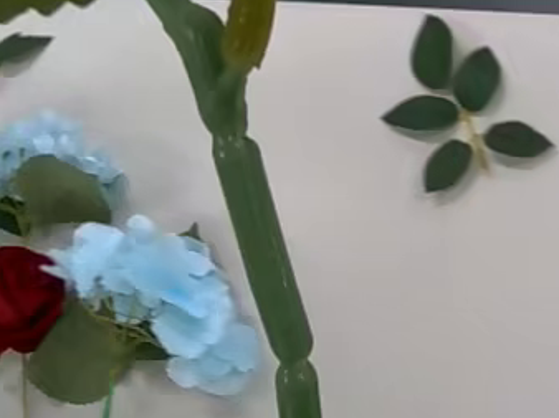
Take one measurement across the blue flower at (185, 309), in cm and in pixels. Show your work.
True span ≈ 15.6 cm
Edge pixels: (89, 223), (253, 369)
Span in pixels = √((253 − 89)² + (369 − 223)²) = 220 px
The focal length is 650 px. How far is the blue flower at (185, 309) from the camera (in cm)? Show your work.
Distance = focal length × true span ÷ span in pixels = 650 × 15.6 ÷ 220 = 46.1 cm
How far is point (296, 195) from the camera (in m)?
0.503
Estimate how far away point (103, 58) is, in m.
0.682
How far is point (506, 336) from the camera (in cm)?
39.4
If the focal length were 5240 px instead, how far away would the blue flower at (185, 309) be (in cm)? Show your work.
Distance = focal length × true span ÷ span in pixels = 5240 × 15.6 ÷ 220 = 371.6 cm
